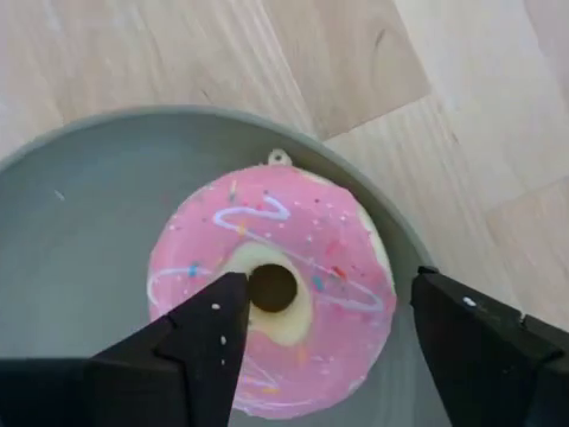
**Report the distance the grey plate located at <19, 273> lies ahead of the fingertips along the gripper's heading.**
4.3 centimeters

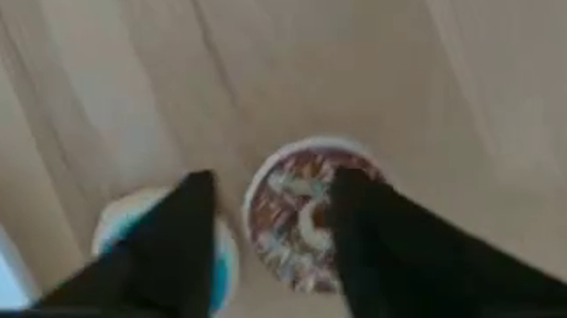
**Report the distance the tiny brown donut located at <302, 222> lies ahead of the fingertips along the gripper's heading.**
5.2 centimeters

